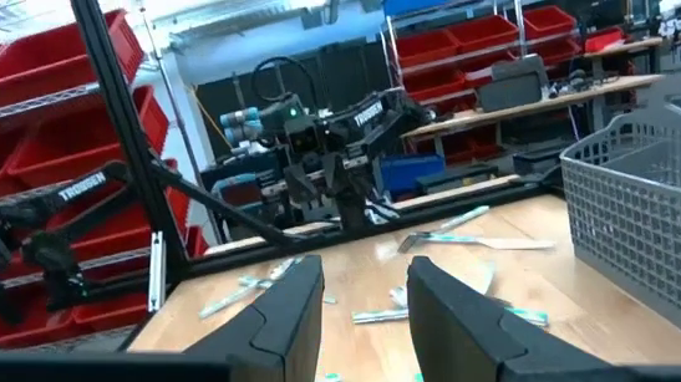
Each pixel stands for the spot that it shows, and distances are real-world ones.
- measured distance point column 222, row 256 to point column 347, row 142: 35.0 centimeters
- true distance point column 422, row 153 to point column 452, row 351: 352.3 centimeters
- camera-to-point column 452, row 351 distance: 7.6 centimeters
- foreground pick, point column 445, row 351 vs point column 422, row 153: point column 445, row 351
